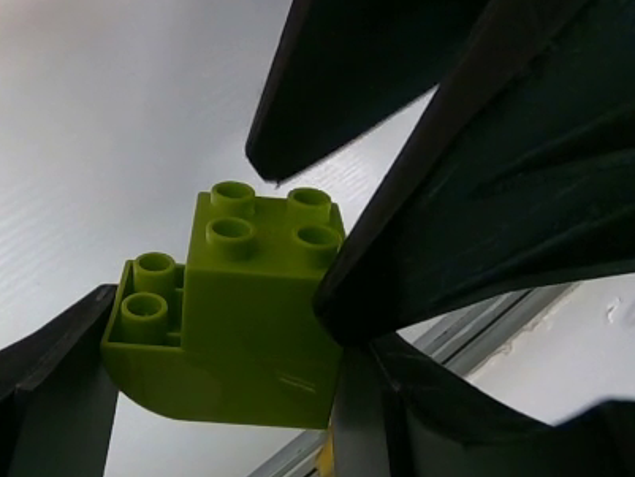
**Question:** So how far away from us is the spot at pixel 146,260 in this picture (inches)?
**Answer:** 5.4 inches.

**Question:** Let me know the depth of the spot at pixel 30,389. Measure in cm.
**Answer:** 8.5 centimetres.

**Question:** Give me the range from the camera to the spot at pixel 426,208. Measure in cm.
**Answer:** 8.9 centimetres.

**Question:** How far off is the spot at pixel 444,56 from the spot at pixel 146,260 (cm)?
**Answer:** 7.8 centimetres.

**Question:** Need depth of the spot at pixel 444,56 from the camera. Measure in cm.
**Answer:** 13.5 centimetres.

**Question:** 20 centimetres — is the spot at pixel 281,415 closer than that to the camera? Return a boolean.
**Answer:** True

